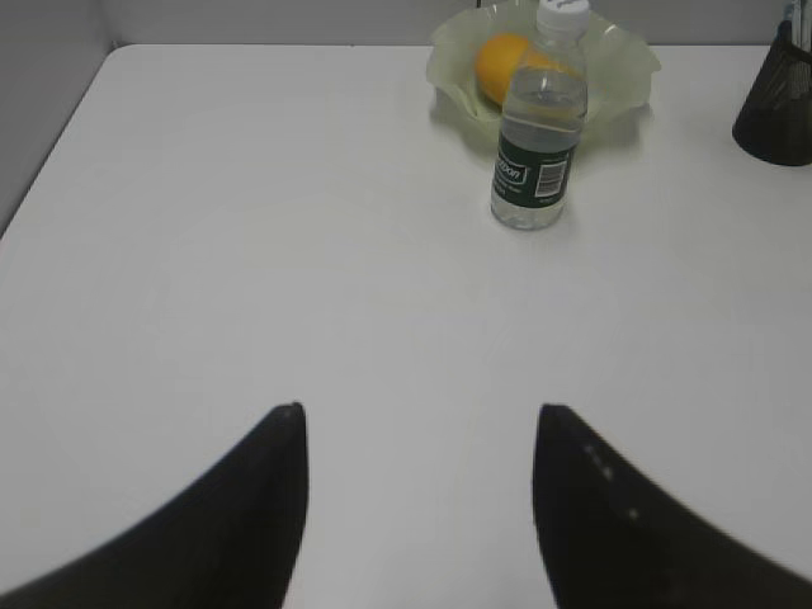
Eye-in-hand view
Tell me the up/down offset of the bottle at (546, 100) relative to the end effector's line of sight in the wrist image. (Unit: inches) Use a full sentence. In the gripper frame, the vertical correction needed to align with the bottle at (546, 100) is 1.5 inches up.
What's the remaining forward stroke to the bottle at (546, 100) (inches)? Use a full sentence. The approach depth from the fingertips to the bottle at (546, 100) is about 13.3 inches.
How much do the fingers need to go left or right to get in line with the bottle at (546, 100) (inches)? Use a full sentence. The horizontal offset in the image from the tool tip to the bottle at (546, 100) is 3.5 inches to the right.
